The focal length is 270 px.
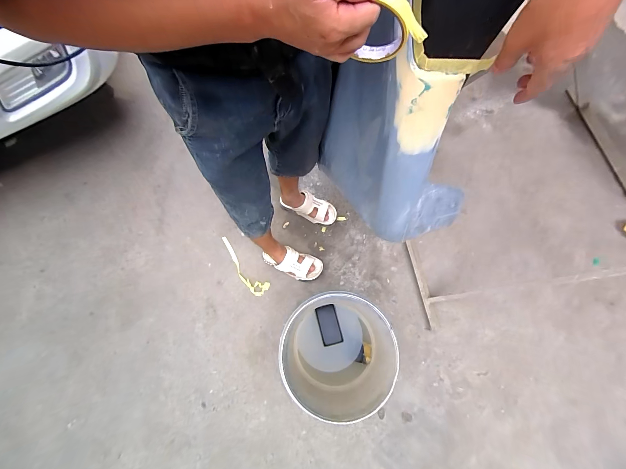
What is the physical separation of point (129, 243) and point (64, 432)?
2.239 ft

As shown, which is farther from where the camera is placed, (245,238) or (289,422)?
(245,238)

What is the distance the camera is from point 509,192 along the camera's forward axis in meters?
1.156

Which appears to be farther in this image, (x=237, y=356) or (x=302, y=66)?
(x=237, y=356)

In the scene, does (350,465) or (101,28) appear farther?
(350,465)

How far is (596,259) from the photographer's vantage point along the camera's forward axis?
1047mm

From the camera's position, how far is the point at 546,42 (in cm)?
24.7

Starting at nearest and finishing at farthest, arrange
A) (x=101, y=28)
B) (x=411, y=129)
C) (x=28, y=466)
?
(x=101, y=28), (x=411, y=129), (x=28, y=466)

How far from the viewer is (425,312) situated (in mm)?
1011

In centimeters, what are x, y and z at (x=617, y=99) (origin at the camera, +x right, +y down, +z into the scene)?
(142.2, -63.3, 124.9)

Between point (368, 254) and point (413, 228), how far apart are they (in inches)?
20.87

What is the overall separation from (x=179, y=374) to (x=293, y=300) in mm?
486

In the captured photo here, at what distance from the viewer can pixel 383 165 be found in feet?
1.540

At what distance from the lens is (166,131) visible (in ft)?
4.276

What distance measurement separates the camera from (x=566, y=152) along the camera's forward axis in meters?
1.187

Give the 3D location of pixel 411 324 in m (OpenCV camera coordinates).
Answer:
(0.375, 0.341, 1.014)

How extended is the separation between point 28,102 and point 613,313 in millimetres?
2164

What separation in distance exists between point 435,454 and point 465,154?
45.97 inches

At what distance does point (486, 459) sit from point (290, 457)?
65.0 centimetres

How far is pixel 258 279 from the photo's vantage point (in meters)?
1.072

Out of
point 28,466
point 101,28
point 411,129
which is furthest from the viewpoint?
point 28,466

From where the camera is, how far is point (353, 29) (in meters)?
0.246

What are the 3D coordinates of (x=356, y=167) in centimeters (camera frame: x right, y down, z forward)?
(9.5, -14.6, 57.9)
